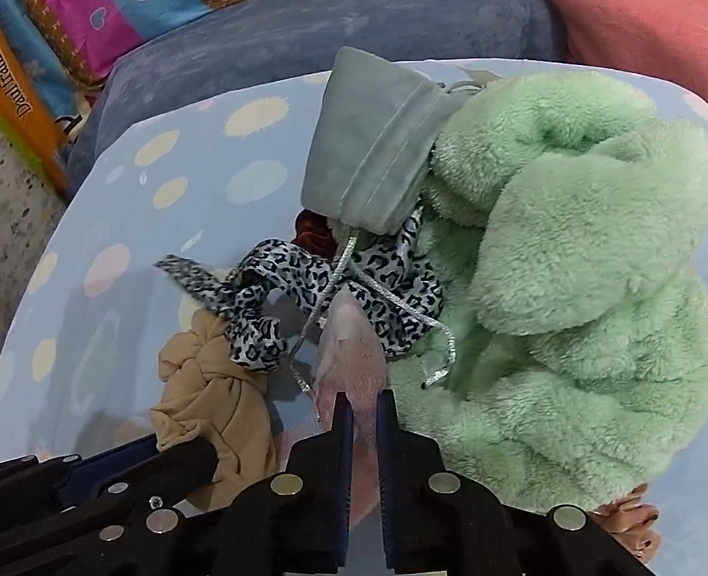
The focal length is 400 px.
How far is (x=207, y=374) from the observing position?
0.153m

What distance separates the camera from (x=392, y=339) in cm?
15.1

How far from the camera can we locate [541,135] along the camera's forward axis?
0.330ft

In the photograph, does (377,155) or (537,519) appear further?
(377,155)

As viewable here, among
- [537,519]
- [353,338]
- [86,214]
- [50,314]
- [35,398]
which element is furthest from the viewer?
[86,214]

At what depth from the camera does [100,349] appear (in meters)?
0.221

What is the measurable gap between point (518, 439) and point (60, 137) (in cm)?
93.3

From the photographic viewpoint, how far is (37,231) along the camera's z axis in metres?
0.507

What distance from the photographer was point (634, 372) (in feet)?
0.292

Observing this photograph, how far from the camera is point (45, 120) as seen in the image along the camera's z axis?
0.577 meters

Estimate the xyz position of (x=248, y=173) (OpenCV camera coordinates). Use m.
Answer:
(-0.078, -0.084, 0.282)

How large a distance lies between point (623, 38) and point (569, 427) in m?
0.541

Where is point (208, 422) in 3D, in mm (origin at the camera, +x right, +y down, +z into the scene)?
(-56, 50, 141)

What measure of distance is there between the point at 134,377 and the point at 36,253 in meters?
0.503

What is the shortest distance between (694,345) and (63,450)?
0.308 m

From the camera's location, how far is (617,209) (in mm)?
77

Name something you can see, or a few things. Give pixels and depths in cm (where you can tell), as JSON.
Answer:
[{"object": "fluffy green garment", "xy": [578, 286], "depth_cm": 8.1}, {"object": "blue-grey pillow", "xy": [332, 20], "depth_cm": 48.3}, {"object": "clear zip bag", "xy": [354, 344]}]

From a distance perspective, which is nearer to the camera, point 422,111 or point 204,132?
point 422,111
